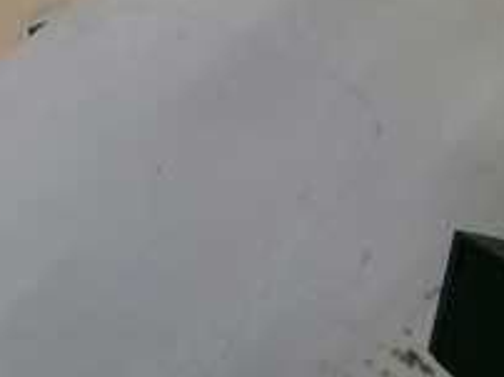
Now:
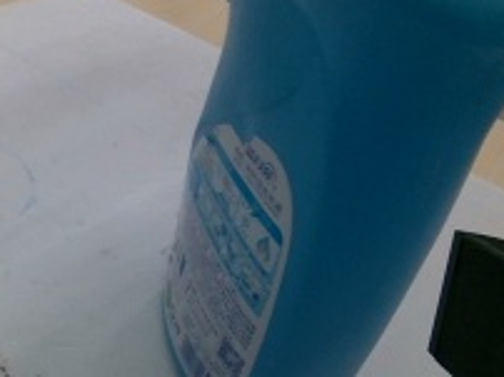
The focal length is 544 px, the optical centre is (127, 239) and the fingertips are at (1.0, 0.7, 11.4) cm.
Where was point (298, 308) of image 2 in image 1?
out of view
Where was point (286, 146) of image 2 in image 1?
out of view
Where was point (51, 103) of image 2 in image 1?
[333, 8]
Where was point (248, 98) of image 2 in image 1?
out of view
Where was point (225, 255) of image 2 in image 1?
out of view
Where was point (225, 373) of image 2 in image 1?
out of view
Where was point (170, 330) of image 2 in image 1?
out of view
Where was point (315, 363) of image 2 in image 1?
out of view
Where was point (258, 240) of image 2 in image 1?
out of view
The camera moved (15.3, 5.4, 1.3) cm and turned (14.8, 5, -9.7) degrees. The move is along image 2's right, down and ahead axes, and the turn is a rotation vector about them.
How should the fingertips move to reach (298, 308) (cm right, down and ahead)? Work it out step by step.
Same point in image 1: out of view, so can't triangulate
Estimated depth ≈ 13.8 cm
Right of the camera = (x - centre x) * depth / focal length = (298 - 127) * 13.8 / 544 = 4.3 cm
Down from the camera = (y - centre y) * depth / focal length = (308 - 239) * 13.8 / 544 = 1.8 cm
Offset = (right, down, depth) - fingertips = (4.3, 1.8, 13.8) - (1.0, 0.7, 11.4) = (3.3, 1.1, 2.4) cm
If I closed now, would that point be between the fingertips? no
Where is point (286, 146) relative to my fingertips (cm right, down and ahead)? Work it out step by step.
Same point in image 1: out of view, so can't triangulate
Estimated depth ≈ 12.0 cm
Right of the camera = (x - centre x) * depth / focal length = (286 - 127) * 12.0 / 544 = 3.5 cm
Down from the camera = (y - centre y) * depth / focal length = (146 - 239) * 12.0 / 544 = -2.1 cm
Offset = (right, down, depth) - fingertips = (3.5, -2.1, 12.0) - (1.0, 0.7, 11.4) = (2.5, -2.8, 0.6) cm
If I closed now, would that point be between the fingertips? no
